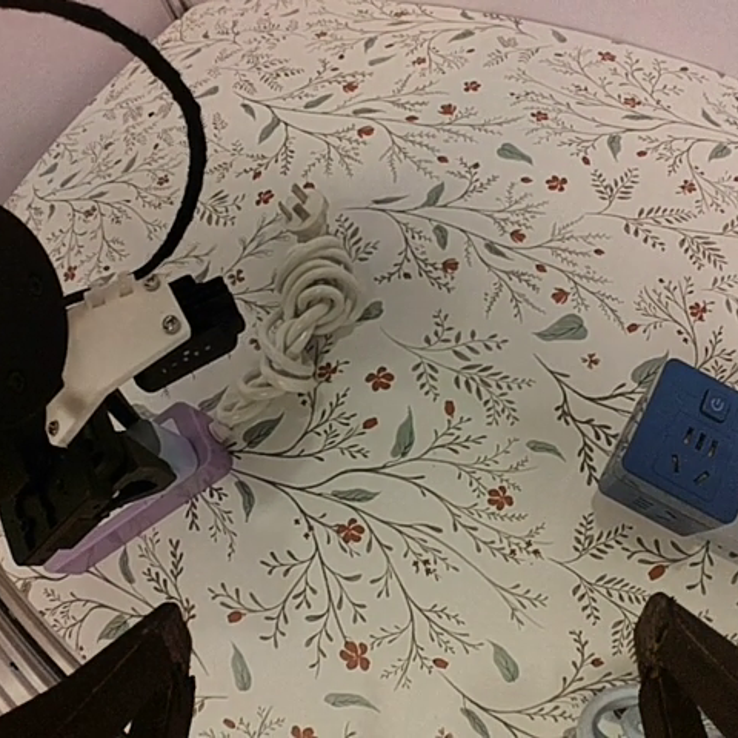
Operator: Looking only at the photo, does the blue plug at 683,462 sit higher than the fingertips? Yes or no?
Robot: Yes.
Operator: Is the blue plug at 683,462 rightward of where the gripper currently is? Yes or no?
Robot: Yes.
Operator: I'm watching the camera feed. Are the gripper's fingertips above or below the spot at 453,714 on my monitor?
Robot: Above.
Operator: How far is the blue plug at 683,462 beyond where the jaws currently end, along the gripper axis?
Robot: 4.0 inches.
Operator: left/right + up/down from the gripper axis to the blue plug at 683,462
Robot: Right by 4.6 inches, then down by 1.3 inches.
